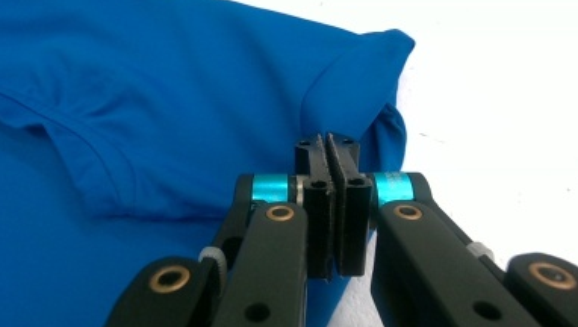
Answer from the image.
The distance between the lens and the cloth seen at (158, 79) is 17.7 centimetres.
Between the surface at (524, 146) and the surface at (215, 43), the lens is nearest to the surface at (524, 146).
From the viewpoint of this photo, the surface at (49, 173) is 14.8 centimetres away.
The camera is separated from the surface at (206, 224) by 12.5 centimetres.
A straight line from the surface at (215, 43) to the cloth seen at (158, 79) would be 3.8 centimetres long.
Depth comparison of the surface at (540, 103) and the surface at (466, 49): the farther is the surface at (466, 49).
The estimated depth of the surface at (415, 94) from the camera is 16.2 centimetres.
